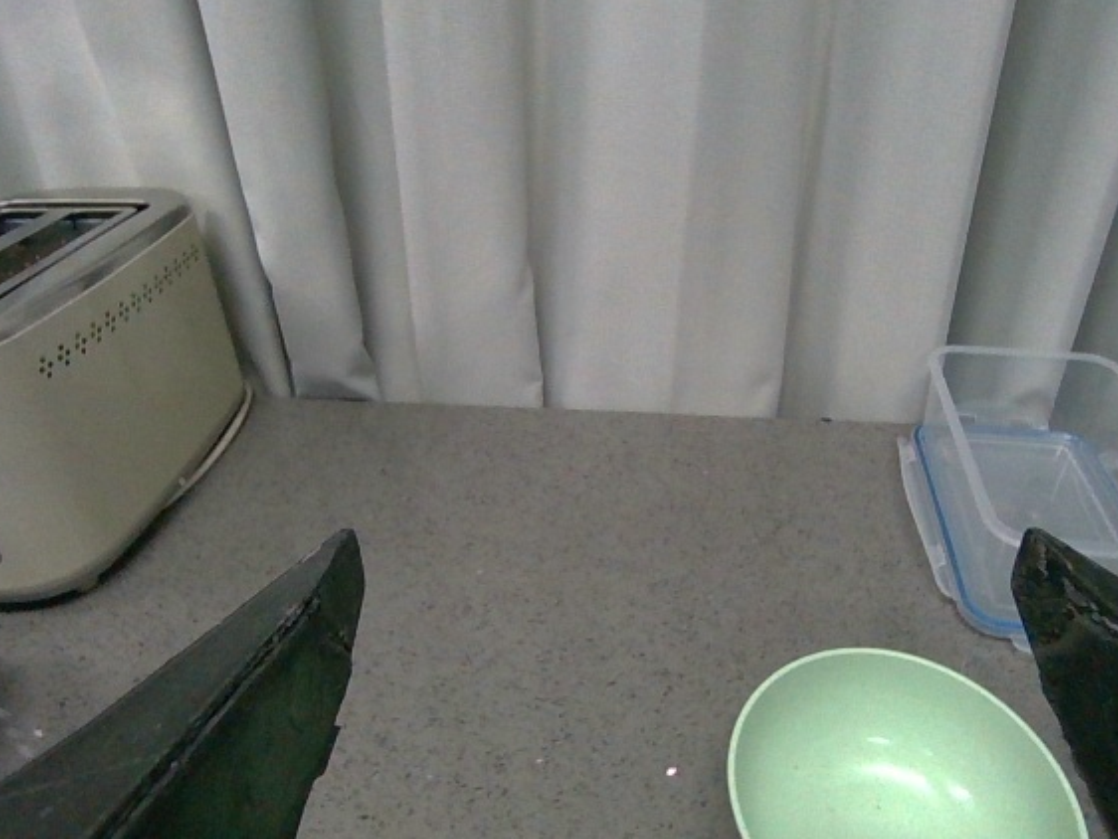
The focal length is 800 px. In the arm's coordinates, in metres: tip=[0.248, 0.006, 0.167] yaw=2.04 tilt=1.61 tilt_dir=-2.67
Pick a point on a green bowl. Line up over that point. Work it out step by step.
Green bowl: at (902, 760)
Spot straight below the gripper: below the picture
Error right in the picture ≈ 0.121 m
Error up in the picture ≈ 0.161 m
Picture right, in the arm's axes = (cos(yaw), sin(yaw)) = (cos(2.04), sin(2.04)) = (-0.452, 0.892)
Picture up, in the arm's axes = (-sin(yaw), cos(yaw)) = (-0.892, -0.452)
Move = error right * picture right + error up * picture up = 0.121 * (-0.452, 0.892) + 0.161 * (-0.892, -0.452) = (-0.198, 0.035) m
Goal = tip + move = (0.248, 0.006) + (-0.198, 0.035) = (0.050, 0.041) m
Length of the move = sqrt((-0.198)^2 + 0.035^2) = 0.201 m
Lined up before moving (within 0.02 m)? 0.201 >= 0.02, so no
